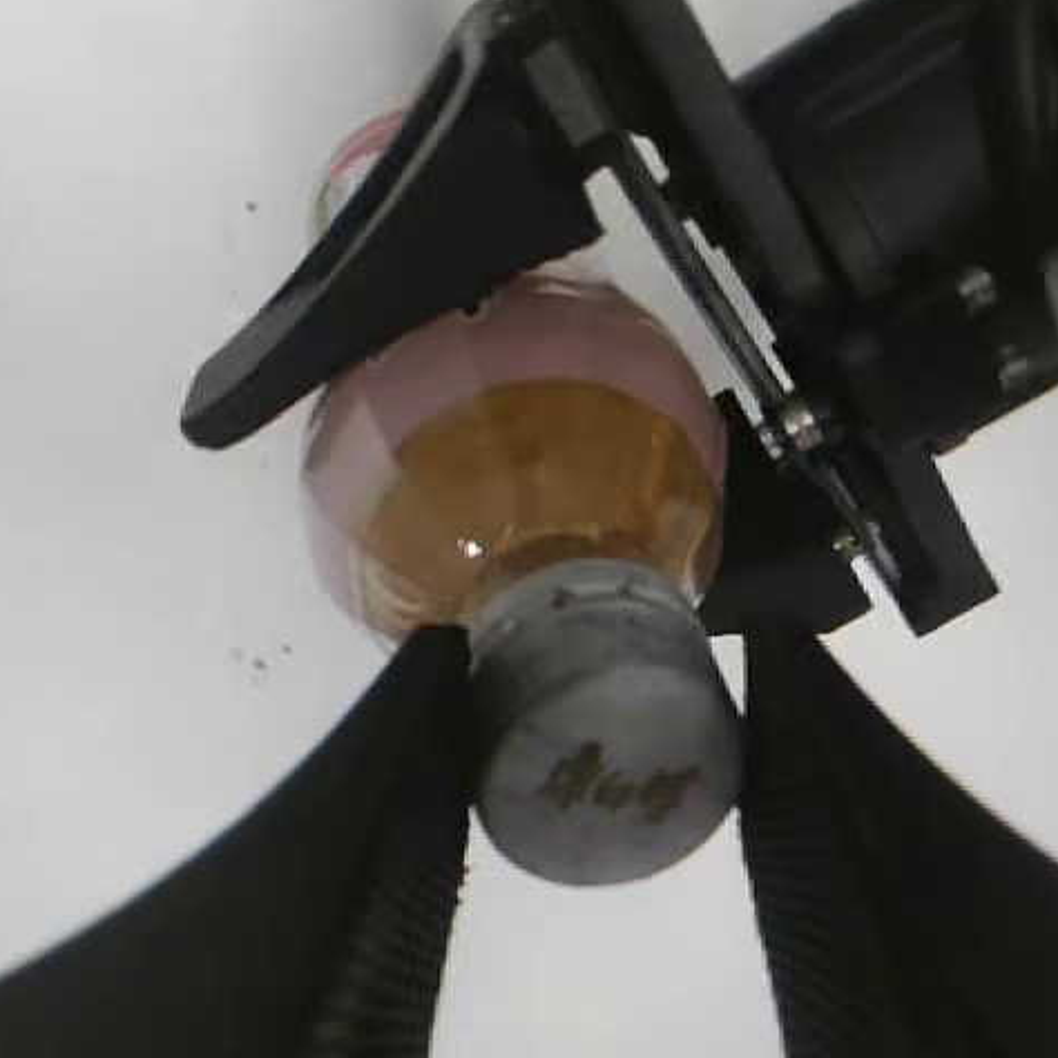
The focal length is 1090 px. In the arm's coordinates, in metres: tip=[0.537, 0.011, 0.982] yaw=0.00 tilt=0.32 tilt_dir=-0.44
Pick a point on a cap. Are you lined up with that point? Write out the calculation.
Cap: pixel (606, 751)
Where the gripper would land: (610, 710)
Error right in the picture ≈ -0.004 m
Error up in the picture ≈ 0.006 m (measured in the arm's xy plane; from this camera angle, the point appears below the landing spot)
Picture right, in the arm's axes = (cos(yaw), sin(yaw)) = (cos(0.00), sin(0.00)) = (1.000, 0.000)
Picture up, in the arm's axes = (-sin(yaw), cos(yaw)) = (0.000, 1.000)
Move = error right × picture right + error up × picture up = -0.004 × (1.000, 0.000) + 0.006 × (0.000, 1.000) = (-0.004, 0.006) m
Target = tip + move = (0.537, 0.011) + (-0.004, 0.006) = (0.533, 0.017) m
Length of the move = √((-0.004)² + 0.006²) = 0.007 m
Lined up (within 0.02 m)? 0.007 < 0.02, so yes
